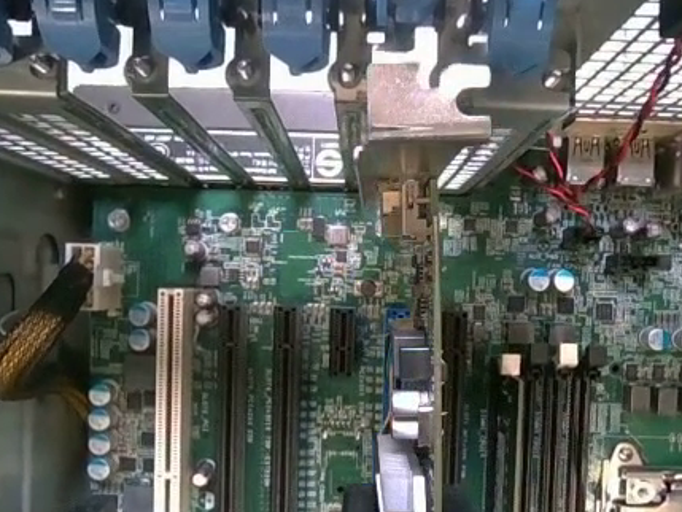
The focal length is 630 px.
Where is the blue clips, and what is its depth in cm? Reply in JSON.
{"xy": [183, 11], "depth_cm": 11.0}
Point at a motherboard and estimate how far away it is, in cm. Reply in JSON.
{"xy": [296, 244], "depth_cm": 23.2}
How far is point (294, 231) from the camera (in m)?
0.232
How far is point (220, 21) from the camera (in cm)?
11.7
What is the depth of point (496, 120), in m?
0.133
